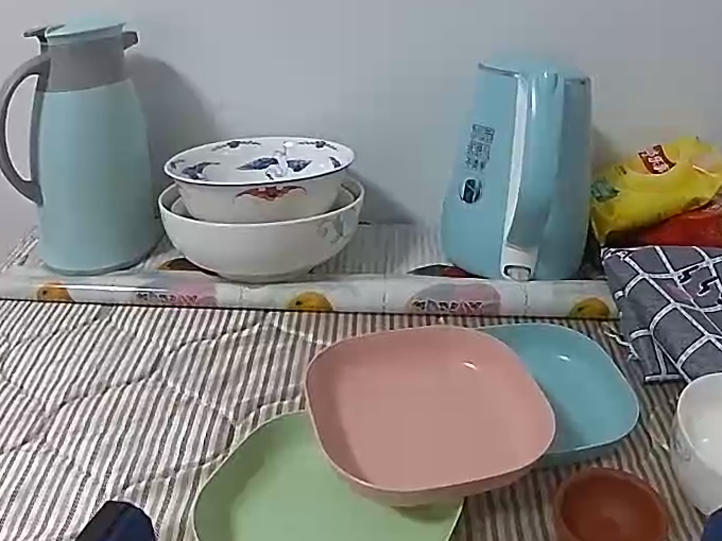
Give your best guess for how wide the blue kettle located at 514,219 is. Give it in cm. Format: JSON
=> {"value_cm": 12.6}
Tell me the actual length of the blue kettle located at 514,219. Give it in cm. Format: JSON
=> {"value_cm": 19.7}
How far is the white bowl located at 255,251 from where the picture was taken (cm)? Format: JSON
=> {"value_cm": 53.2}
Say how far the blue kettle located at 514,219 is from the pink plate located at 419,415. Give it in cm. Format: JSON
=> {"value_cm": 20.3}
From the camera, how far is the pink plate (cm)? Format: JSON
=> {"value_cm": 41.4}
